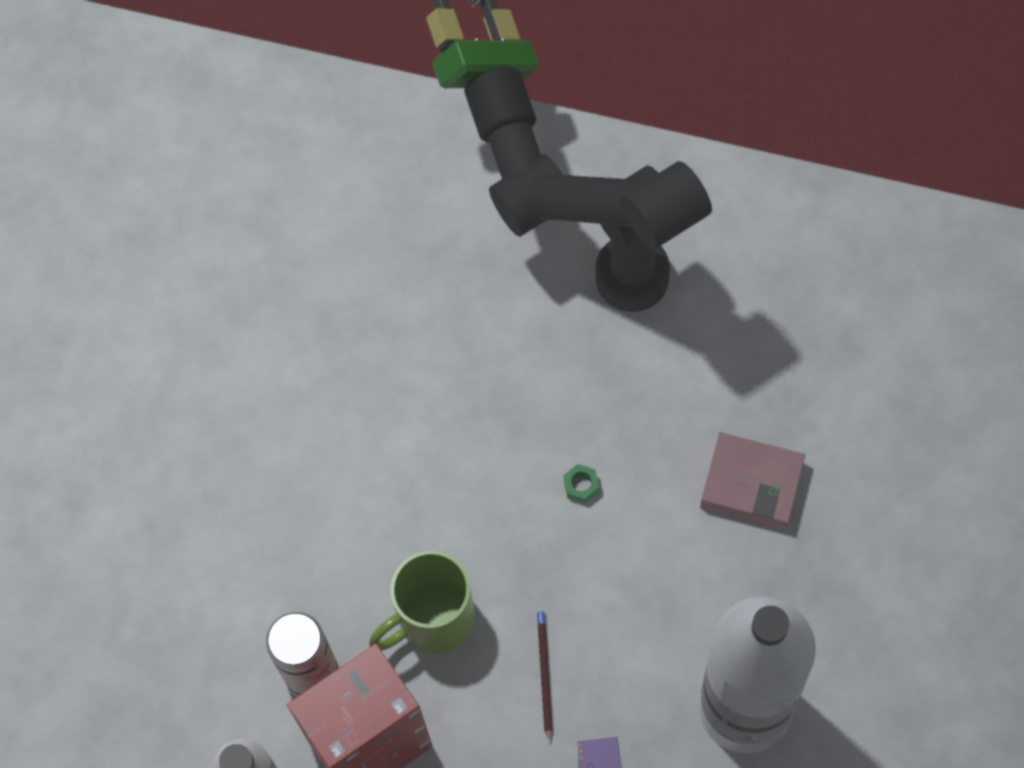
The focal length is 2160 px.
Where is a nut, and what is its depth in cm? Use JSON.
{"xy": [575, 474], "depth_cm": 212.8}
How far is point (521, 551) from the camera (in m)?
2.115
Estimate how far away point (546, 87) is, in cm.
332.4
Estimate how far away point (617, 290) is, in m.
2.173
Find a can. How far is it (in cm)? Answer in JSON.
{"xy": [300, 651], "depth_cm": 194.8}
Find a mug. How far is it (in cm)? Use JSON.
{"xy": [429, 604], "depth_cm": 209.4}
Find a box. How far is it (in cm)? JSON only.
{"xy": [362, 716], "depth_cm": 188.2}
